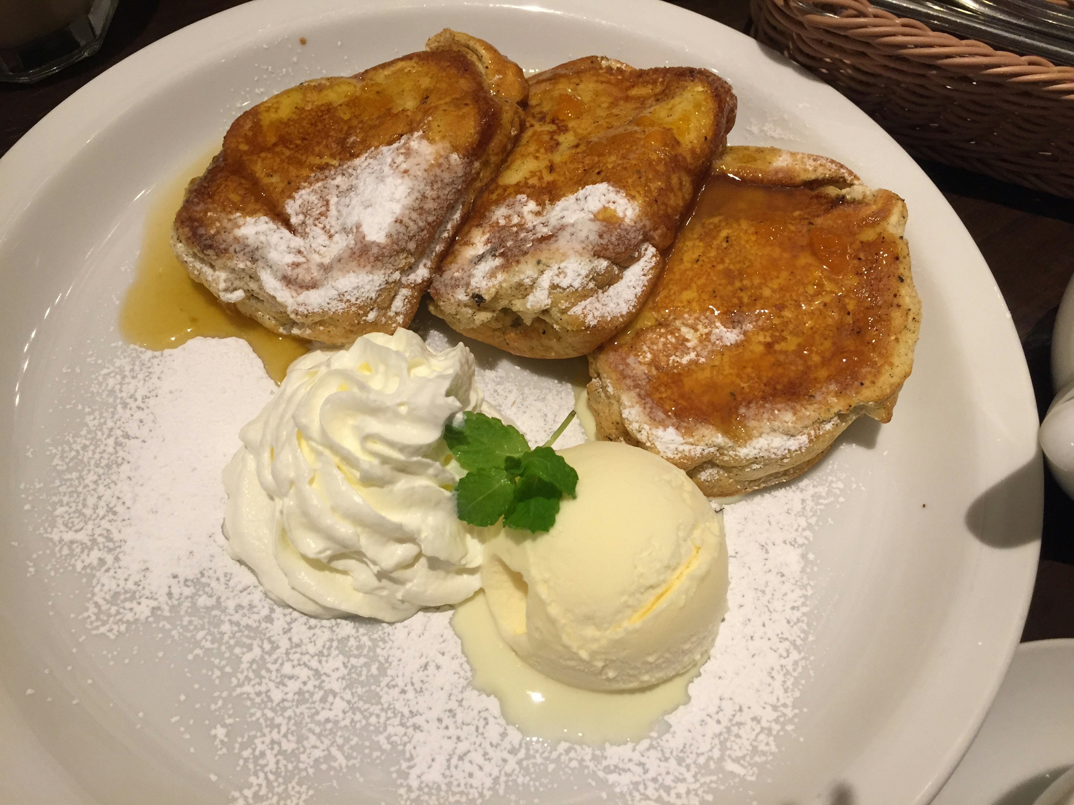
Report the depth value at the french toast slice located at (349, 188). Answer in cm.
Roughly 21.5 cm.
Camera-to-point (342, 660) range? Answer in cm.
About 20.7 cm from the camera.
Looking at this photo, what's the depth of point (431, 191)? Answer in cm.
It's roughly 20.9 cm from the lens.
What is the depth value of point (107, 416)? Answer in cm.
Approximately 22.7 cm.
